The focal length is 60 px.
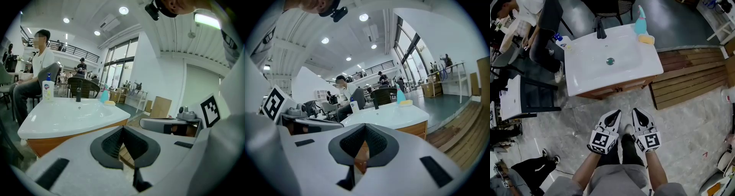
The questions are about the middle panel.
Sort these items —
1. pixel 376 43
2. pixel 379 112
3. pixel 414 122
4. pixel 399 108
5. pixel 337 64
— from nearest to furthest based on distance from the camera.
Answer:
pixel 414 122 → pixel 399 108 → pixel 379 112 → pixel 376 43 → pixel 337 64

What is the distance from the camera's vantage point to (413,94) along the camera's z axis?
2.672 metres

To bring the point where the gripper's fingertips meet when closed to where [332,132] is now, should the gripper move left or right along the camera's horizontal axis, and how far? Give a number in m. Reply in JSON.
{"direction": "left", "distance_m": 0.037}

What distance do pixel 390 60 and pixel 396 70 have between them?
1.291 metres

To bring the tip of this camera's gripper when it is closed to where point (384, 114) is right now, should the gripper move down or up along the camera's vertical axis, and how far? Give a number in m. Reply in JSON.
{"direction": "down", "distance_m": 0.085}

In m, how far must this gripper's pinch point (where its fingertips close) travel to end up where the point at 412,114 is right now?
0.290

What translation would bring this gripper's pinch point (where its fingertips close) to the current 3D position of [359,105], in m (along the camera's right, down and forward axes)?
(-0.123, 0.121, 0.989)

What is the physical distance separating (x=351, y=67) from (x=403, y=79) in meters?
5.647

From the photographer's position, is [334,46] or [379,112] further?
[334,46]

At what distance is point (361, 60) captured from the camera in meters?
5.776

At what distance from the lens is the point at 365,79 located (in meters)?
6.053

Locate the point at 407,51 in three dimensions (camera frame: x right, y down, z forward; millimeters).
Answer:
(2645, -2900, 2739)

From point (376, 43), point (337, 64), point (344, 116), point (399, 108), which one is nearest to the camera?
point (399, 108)

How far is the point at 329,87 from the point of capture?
4237mm

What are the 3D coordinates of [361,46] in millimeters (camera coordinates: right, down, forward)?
(-496, -4472, 4171)

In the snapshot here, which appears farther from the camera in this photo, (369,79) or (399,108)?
(369,79)

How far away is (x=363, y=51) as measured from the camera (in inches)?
188.85

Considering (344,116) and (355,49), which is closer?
(344,116)

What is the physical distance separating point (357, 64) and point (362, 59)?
757 millimetres

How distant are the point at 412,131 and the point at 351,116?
520 mm

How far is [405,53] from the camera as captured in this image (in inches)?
117.89

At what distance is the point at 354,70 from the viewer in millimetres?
6155

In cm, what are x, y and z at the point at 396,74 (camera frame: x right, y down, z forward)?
(318.9, -236.0, 565.1)

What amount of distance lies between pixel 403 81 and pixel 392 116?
5034 millimetres

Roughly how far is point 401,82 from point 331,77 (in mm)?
7636

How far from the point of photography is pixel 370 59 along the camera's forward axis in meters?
5.653

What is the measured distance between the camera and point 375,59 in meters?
5.595
